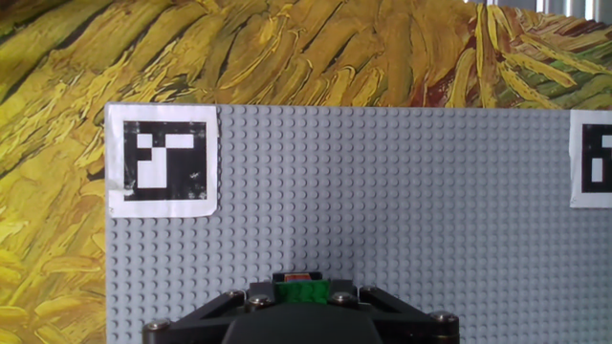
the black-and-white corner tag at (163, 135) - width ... 7 centimeters
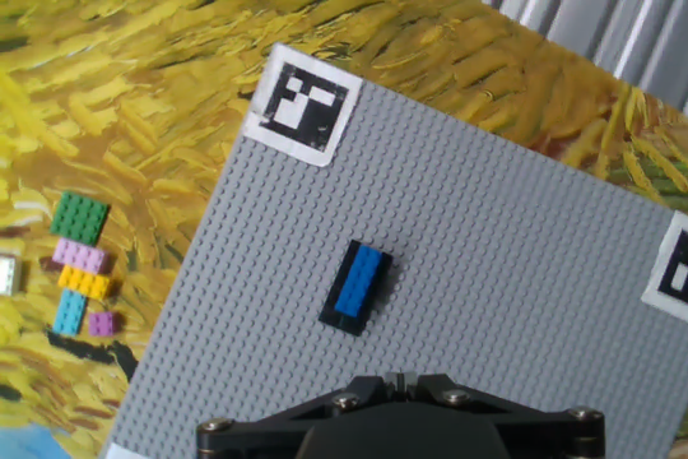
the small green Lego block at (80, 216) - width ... 3 centimeters
